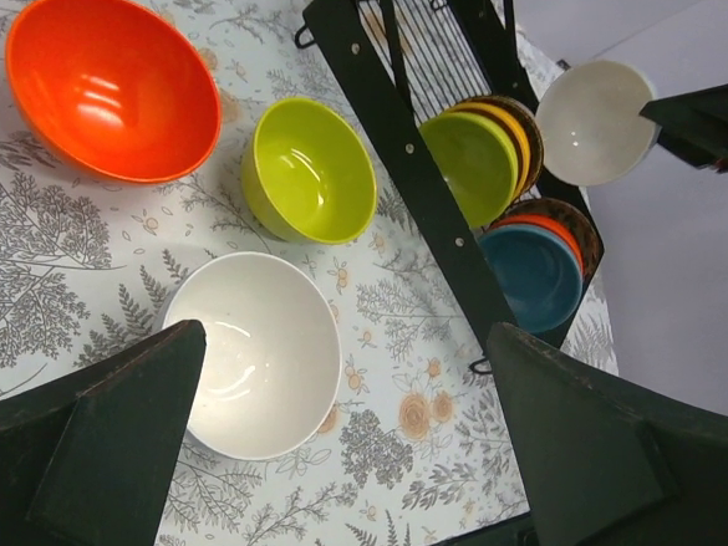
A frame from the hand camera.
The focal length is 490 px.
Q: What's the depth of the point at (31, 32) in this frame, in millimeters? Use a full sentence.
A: The depth of the point at (31, 32) is 241 mm.
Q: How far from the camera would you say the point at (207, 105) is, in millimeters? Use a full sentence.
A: From the lens, the point at (207, 105) is about 302 mm away.
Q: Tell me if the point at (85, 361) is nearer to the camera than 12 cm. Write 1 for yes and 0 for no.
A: 0
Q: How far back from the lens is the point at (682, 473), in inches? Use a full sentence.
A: In camera coordinates, the point at (682, 473) has a depth of 2.6 in.
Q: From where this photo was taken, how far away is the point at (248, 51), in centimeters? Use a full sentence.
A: In this image, the depth of the point at (248, 51) is roughly 40.2 cm.
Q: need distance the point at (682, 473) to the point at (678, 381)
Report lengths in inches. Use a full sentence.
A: In the real scene, the point at (682, 473) and the point at (678, 381) are separated by 32.6 in, point to point.
